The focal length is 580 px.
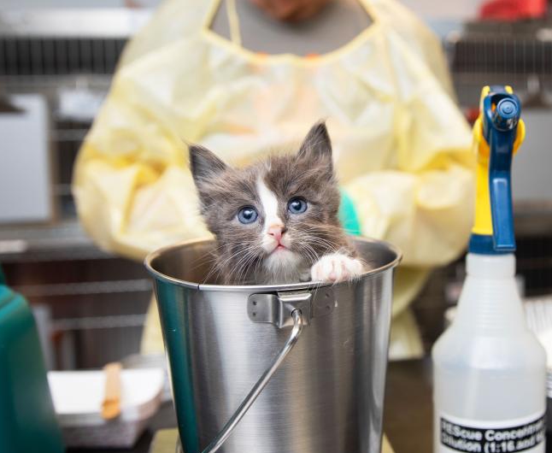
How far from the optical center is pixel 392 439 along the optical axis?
2.16ft

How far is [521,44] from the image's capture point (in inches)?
84.5

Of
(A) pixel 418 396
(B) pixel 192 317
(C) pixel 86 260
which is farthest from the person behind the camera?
(C) pixel 86 260

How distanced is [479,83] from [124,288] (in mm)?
1488

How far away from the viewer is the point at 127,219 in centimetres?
105

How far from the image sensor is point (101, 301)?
1964 mm

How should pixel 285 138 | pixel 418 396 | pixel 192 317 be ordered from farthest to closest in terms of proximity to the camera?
1. pixel 285 138
2. pixel 418 396
3. pixel 192 317

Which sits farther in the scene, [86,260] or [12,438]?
[86,260]

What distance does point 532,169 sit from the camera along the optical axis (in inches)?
82.5

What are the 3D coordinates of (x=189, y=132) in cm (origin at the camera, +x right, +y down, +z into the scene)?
(-16, -18, 112)

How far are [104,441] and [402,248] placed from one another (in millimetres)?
590

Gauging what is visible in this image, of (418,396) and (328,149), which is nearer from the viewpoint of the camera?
(328,149)

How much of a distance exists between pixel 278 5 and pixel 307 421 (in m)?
0.93

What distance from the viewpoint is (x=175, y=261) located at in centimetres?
50

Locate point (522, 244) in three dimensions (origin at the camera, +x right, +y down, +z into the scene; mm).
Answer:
(938, 70, 2184)

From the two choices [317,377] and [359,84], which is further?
[359,84]

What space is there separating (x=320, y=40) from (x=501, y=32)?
119 cm

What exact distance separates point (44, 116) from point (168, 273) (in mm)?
1657

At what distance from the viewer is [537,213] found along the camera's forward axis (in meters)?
2.07

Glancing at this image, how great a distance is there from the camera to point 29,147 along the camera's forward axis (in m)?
1.95

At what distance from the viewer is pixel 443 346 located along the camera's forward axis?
1.51 feet

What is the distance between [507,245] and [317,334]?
153mm

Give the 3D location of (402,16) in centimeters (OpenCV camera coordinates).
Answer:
(27, -44, 121)
